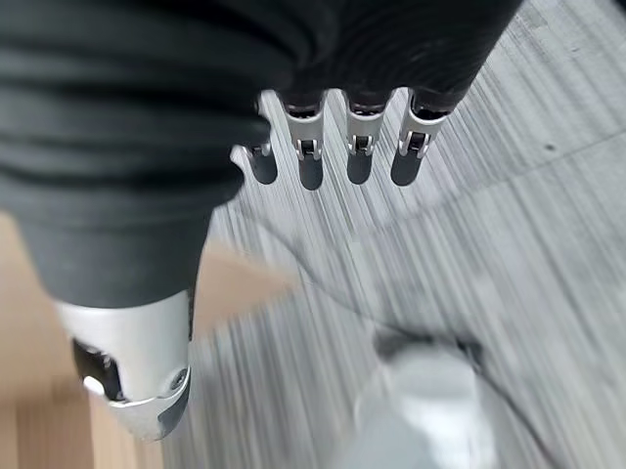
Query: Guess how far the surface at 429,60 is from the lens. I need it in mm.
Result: The camera is 64 mm from the surface at 429,60.
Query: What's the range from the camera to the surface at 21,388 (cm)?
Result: It's 48.0 cm away.
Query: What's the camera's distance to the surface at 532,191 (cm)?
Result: Maybe 55.7 cm.
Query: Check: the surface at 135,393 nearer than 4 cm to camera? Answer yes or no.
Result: no
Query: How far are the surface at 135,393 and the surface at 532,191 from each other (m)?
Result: approx 0.683 m
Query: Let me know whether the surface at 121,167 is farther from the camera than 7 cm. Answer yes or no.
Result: no
